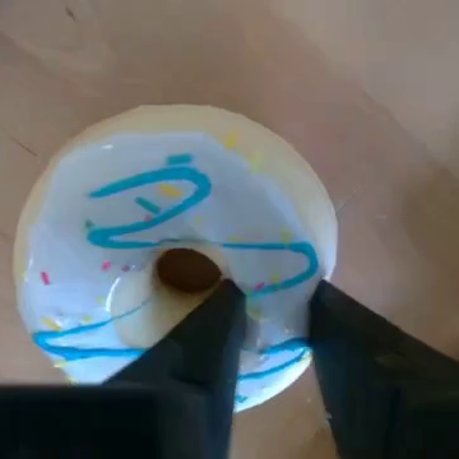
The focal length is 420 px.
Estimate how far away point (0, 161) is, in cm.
11.4
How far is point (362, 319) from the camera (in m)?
0.080
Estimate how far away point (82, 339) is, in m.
0.101
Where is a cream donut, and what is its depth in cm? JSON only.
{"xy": [176, 177], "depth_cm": 8.7}
